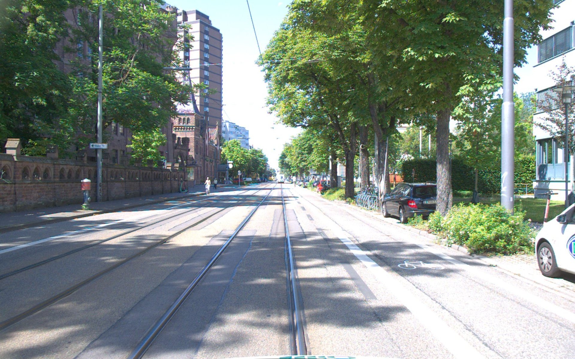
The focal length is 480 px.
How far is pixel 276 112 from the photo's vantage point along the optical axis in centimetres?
4287

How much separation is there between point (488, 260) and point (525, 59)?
27.9 feet

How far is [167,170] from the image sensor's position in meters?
46.3

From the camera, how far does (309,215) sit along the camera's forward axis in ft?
64.5

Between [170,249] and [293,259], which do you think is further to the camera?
[170,249]

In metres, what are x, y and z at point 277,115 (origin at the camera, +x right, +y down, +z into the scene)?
(-1.17, -4.74, 39.11)

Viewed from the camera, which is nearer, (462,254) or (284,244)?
(462,254)

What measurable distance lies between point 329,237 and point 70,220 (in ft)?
36.0

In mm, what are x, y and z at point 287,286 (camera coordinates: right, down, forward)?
(-66, 1501, 6950)

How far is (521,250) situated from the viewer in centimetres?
1043

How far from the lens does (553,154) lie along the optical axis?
100ft

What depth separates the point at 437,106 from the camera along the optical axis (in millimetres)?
14298

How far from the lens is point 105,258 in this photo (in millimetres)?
9143

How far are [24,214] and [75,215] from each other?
1.84 metres

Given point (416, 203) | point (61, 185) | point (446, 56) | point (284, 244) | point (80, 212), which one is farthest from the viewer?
point (61, 185)

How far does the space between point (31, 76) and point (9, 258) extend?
13886 mm

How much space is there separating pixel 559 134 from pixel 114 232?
2134 centimetres

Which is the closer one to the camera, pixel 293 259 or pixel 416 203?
pixel 293 259

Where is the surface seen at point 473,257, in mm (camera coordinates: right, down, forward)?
(3782, 1601, 10073)

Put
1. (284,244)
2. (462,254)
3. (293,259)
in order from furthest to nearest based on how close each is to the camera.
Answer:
(284,244) → (462,254) → (293,259)

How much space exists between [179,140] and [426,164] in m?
49.0

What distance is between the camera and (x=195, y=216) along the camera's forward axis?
19.2 meters

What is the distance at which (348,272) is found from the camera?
789 centimetres
